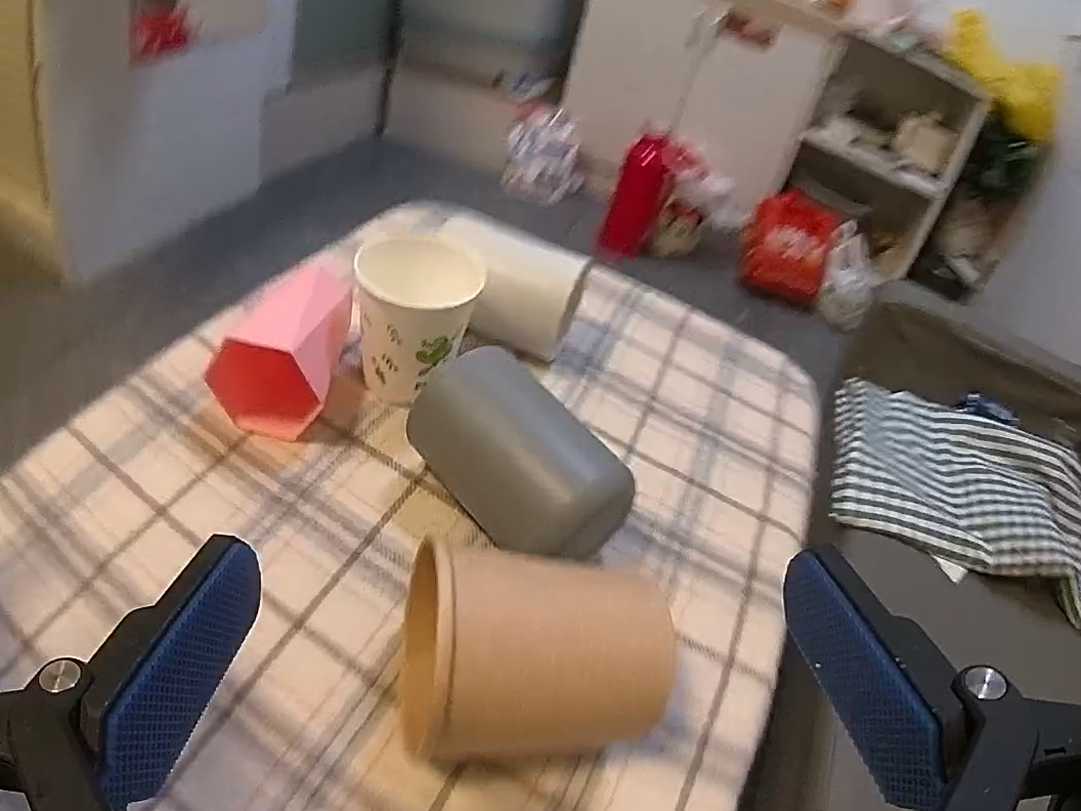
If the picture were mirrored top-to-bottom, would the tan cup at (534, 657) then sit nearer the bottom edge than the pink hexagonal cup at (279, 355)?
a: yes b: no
b

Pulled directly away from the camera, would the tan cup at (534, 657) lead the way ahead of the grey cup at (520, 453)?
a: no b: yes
a

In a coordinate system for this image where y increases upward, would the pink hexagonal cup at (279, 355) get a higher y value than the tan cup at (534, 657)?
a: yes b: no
a

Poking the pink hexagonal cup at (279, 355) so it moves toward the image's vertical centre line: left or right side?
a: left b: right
a

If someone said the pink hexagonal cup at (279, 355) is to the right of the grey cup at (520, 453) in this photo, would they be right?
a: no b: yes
a

